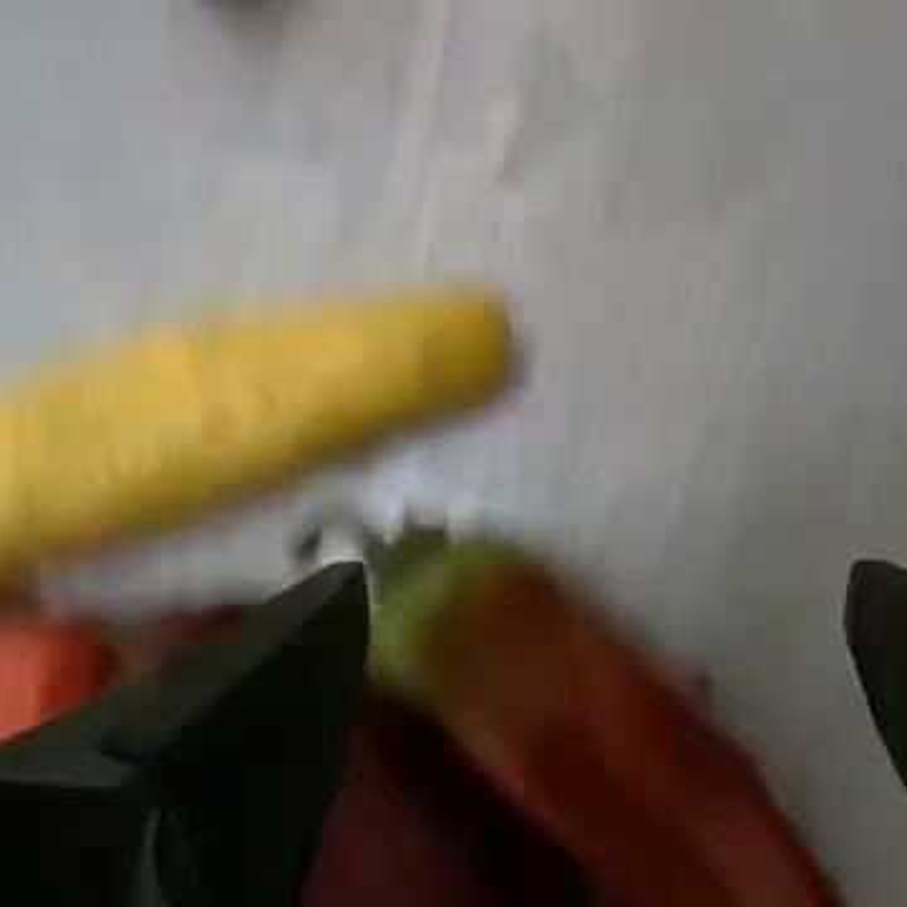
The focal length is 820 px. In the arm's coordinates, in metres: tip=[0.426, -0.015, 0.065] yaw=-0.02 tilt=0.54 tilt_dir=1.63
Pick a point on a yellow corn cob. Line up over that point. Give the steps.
Yellow corn cob: at (162, 427)
Where the gripper would land: (597, 609)
Gap right in the picture ≈ -0.079 m
Gap up in the picture ≈ 0.032 m
Picture right, in the arm's axes = (cos(yaw), sin(yaw)) = (cos(-0.02), sin(-0.02)) = (1.000, -0.020)
Picture up, in the arm's axes = (-sin(yaw), cos(yaw)) = (0.020, 1.000)
Move = gap right × picture right + gap up × picture up = -0.079 × (1.000, -0.020) + 0.032 × (0.020, 1.000) = (-0.078, 0.034) m
Target = tip + move = (0.426, -0.015) + (-0.078, 0.034) = (0.348, 0.019) m
Distance to move = √((-0.078)² + 0.034²) = 0.085 m
Lined up to begin with (within 0.02 m)? 0.085 ≥ 0.02, so no
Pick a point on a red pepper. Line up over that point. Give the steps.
Red pepper: at (449, 651)
Where the gripper would land: (597, 609)
Gap right in the picture ≈ -0.026 m
Gap up in the picture ≈ -0.008 m
Picture right, in the arm's axes = (cos(yaw), sin(yaw)) = (cos(-0.02), sin(-0.02)) = (1.000, -0.020)
Picture up, in the arm's axes = (-sin(yaw), cos(yaw)) = (0.020, 1.000)
Move = gap right × picture right + gap up × picture up = -0.026 × (1.000, -0.020) + (-0.008) × (0.020, 1.000) = (-0.026, -0.007) m
Target = tip + move = (0.426, -0.015) + (-0.026, -0.007) = (0.400, -0.022) m
Distance to move = √((-0.026)² + (-0.007)²) = 0.027 m
Lined up to begin with (within 0.02 m)? 0.027 ≥ 0.02, so no
